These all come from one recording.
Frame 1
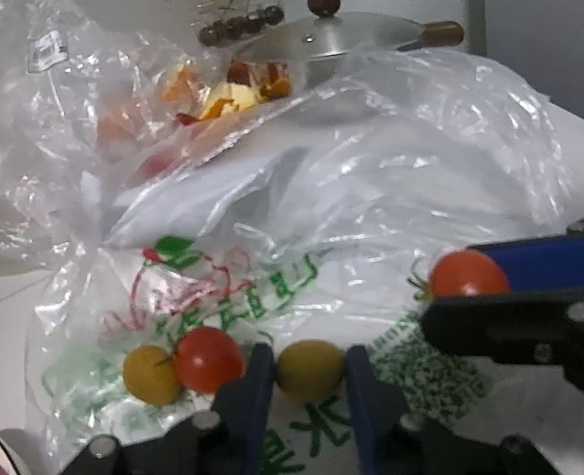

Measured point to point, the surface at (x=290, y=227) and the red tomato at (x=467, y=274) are 8 cm apart.
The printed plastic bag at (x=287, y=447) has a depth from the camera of 11 cm.
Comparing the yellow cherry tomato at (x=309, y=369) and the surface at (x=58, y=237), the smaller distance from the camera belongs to the yellow cherry tomato at (x=309, y=369).
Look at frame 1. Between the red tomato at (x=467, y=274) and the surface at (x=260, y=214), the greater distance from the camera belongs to the surface at (x=260, y=214).
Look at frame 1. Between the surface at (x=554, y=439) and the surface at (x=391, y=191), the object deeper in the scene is the surface at (x=391, y=191).
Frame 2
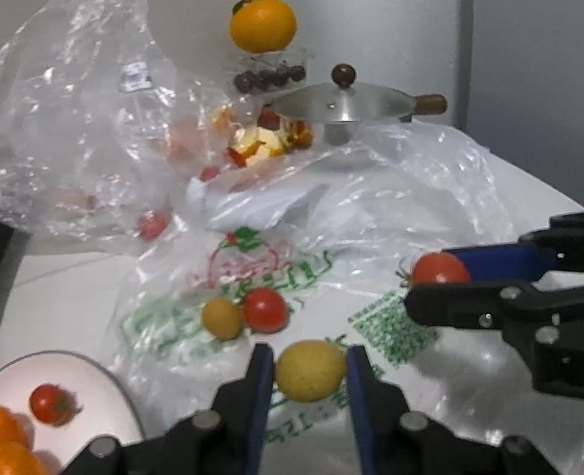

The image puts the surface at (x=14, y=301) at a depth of 26 cm.
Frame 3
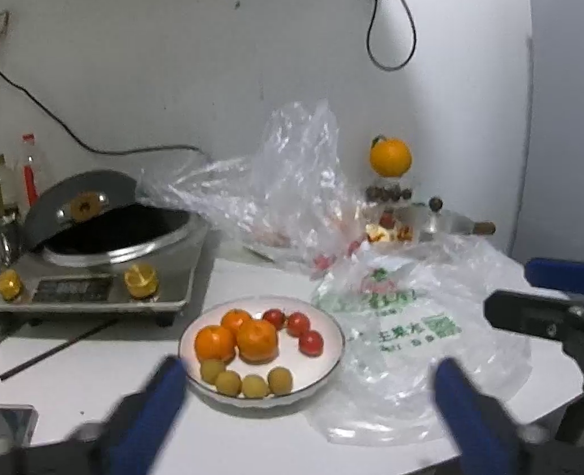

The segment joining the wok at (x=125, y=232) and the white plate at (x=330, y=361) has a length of 36 cm.
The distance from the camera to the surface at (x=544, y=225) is 68 cm.
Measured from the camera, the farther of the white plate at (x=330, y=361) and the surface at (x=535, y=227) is the surface at (x=535, y=227).
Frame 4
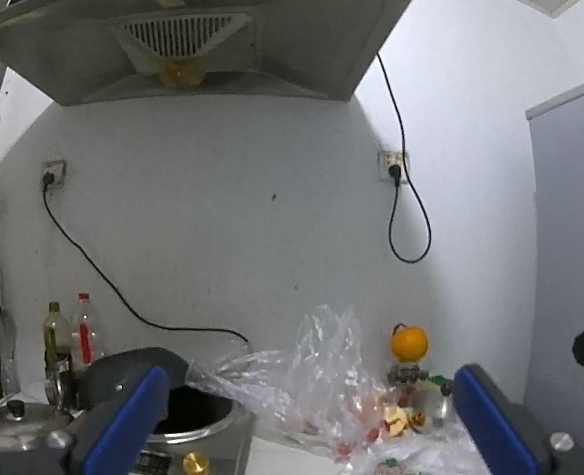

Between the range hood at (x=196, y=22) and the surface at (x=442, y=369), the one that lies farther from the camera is the surface at (x=442, y=369).
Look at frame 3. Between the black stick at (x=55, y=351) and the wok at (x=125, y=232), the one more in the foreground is the black stick.
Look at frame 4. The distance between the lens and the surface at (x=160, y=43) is 67 cm.
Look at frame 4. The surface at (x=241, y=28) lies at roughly 67 cm from the camera.
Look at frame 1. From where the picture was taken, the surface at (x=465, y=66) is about 14 cm away.
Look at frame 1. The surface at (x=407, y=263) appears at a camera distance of 15 cm.
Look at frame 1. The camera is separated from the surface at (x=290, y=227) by 16 cm.
